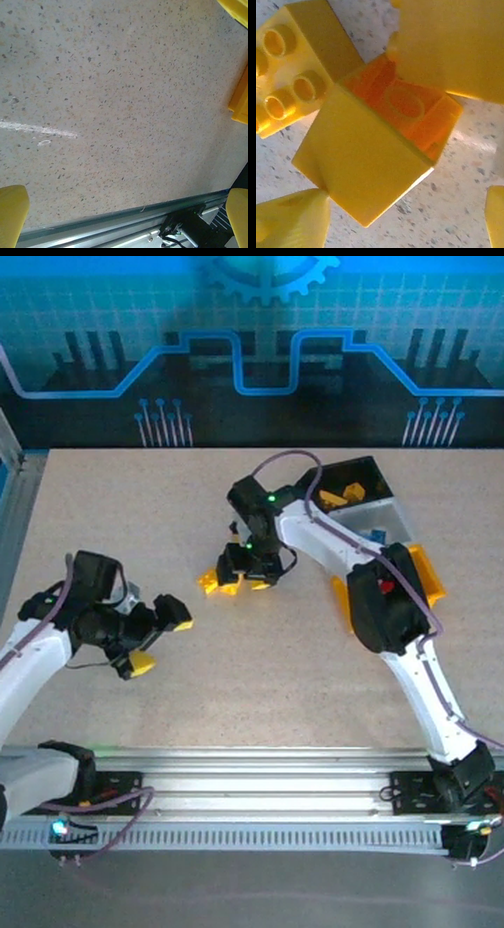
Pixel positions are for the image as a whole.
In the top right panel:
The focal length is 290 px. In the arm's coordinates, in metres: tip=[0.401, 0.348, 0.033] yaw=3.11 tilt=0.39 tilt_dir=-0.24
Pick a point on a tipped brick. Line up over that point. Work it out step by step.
Tipped brick: pixel (363, 163)
Spot straight below the gripper: (426, 164)
Gap right in the picture ≈ -0.009 m
Gap up in the picture ≈ 0.018 m
Picture right, in the arm's axes = (cos(yaw), sin(yaw)) = (cos(3.11), sin(3.11)) = (-1.000, 0.032)
Picture up, in the arm's axes = (-sin(yaw), cos(yaw)) = (-0.032, -1.000)
Move = gap right × picture right + gap up × picture up = -0.009 × (-1.000, 0.032) + 0.018 × (-0.032, -1.000) = (0.008, -0.018) m
Goal = tip + move = (0.401, 0.348) + (0.008, -0.018) = (0.409, 0.330) m
Length of the move = √(0.008² + (-0.018)²) = 0.01970 m
Lined up before the move (within 0.02 m)? 0.01970 < 0.02, so yes
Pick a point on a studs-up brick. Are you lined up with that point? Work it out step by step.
Studs-up brick: pixel (283, 71)
Spot straight below the gripper: (426, 164)
Gap right in the picture ≈ -0.041 m
Gap up in the picture ≈ 0.039 m
Picture right, in the arm's axes = (cos(yaw), sin(yaw)) = (cos(3.11), sin(3.11)) = (-1.000, 0.032)
Picture up, in the arm's axes = (-sin(yaw), cos(yaw)) = (-0.032, -1.000)
Move = gap right × picture right + gap up × picture up = -0.041 × (-1.000, 0.032) + 0.039 × (-0.032, -1.000) = (0.040, -0.040) m
Goal = tip + move = (0.401, 0.348) + (0.040, -0.040) = (0.441, 0.308) m
Length of the move = √(0.040² + (-0.040)²) = 0.057 m
Lined up (within 0.02 m)? 0.057 ≥ 0.02, so no
